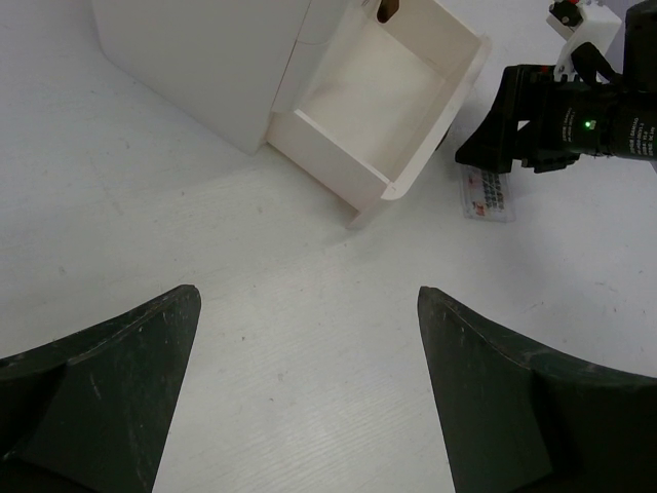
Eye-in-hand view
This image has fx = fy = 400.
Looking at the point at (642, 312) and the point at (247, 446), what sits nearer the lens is the point at (247, 446).
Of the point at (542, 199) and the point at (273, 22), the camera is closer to the point at (273, 22).
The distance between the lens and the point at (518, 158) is 41 centimetres.
